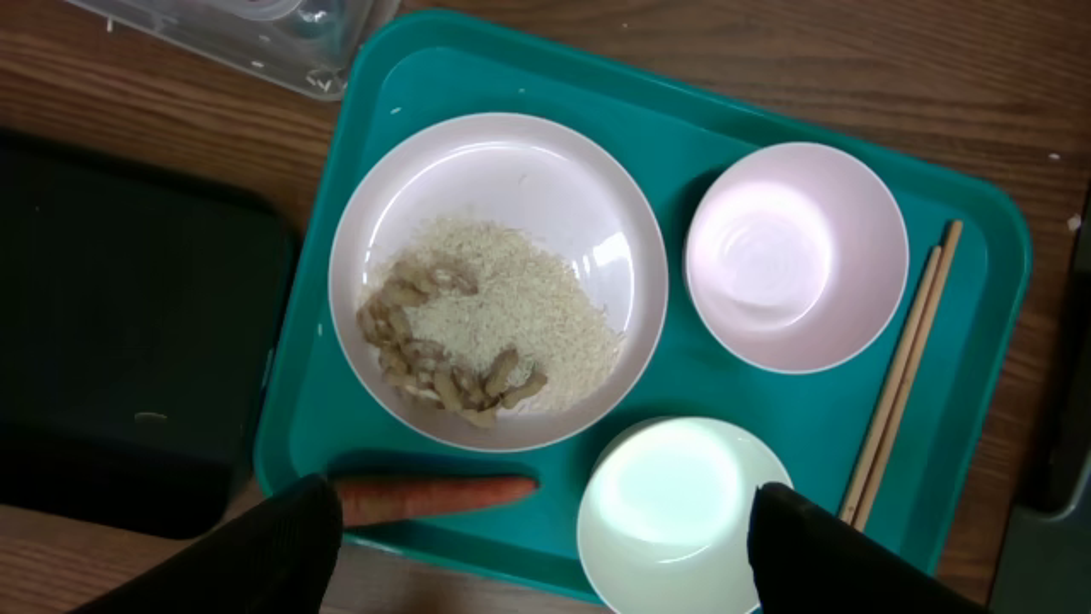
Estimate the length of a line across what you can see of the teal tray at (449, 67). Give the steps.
Actual size: about 40.9 cm
Opposite edges: (304, 247), (972, 449)
Size in the image = sqrt((972 - 304)^2 + (449 - 247)^2) = 698 px
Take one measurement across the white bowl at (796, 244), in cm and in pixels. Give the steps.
Actual size: about 12.0 cm
Opposite edges: (796, 144), (796, 372)
Size in the image = 372 - 144 = 228 px
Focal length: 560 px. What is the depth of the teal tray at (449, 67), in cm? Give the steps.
Distance = focal length * actual size / size in the image = 560 * 40.9 / 698 = 32.8 cm
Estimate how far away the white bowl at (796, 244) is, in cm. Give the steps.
Distance = focal length * actual size / size in the image = 560 * 12.0 / 228 = 29.5 cm
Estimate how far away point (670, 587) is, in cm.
32.2
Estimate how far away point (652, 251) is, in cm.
31.2
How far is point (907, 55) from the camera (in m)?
0.331
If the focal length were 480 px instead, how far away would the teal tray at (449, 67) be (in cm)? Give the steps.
Distance = focal length * actual size / size in the image = 480 * 40.9 / 698 = 28.1 cm
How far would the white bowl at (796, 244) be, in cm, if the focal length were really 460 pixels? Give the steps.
Distance = focal length * actual size / size in the image = 460 * 12.0 / 228 = 24.2 cm
